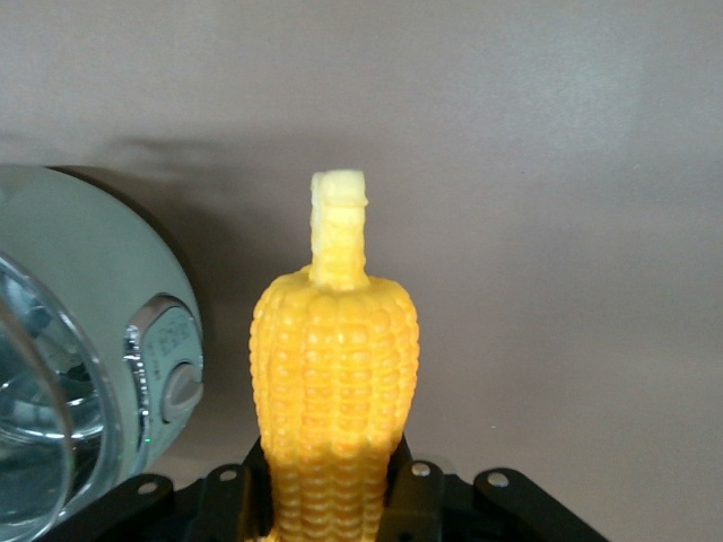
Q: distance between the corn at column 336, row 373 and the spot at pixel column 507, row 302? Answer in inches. 10.4 in
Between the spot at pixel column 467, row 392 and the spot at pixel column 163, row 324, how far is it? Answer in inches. 9.6 in
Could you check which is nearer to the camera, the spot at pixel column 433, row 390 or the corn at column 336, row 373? the corn at column 336, row 373
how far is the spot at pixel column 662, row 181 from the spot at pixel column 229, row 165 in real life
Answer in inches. 12.3 in
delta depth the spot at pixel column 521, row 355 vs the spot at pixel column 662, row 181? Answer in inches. 1.9 in
